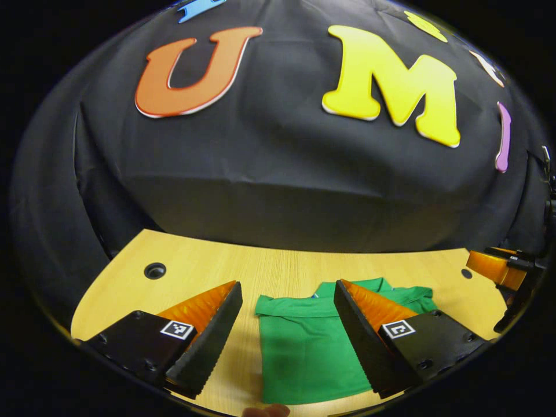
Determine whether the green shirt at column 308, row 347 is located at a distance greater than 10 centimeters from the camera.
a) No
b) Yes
b) Yes

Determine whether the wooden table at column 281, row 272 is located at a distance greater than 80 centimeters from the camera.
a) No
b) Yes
a) No

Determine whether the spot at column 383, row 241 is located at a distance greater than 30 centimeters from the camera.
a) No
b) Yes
b) Yes

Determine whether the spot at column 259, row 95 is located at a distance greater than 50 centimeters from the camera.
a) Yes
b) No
b) No

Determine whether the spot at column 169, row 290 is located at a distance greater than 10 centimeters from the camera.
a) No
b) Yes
b) Yes

